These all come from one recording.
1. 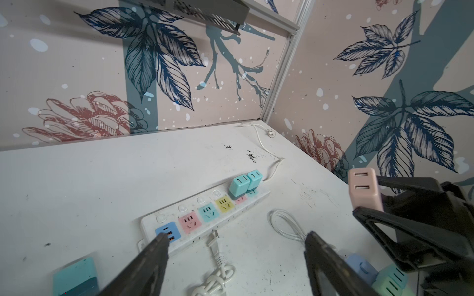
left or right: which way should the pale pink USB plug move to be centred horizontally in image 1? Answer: Left
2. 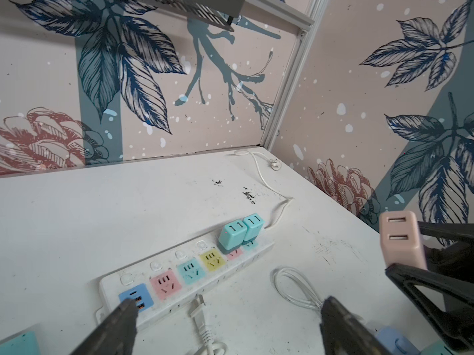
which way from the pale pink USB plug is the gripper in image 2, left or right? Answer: Left
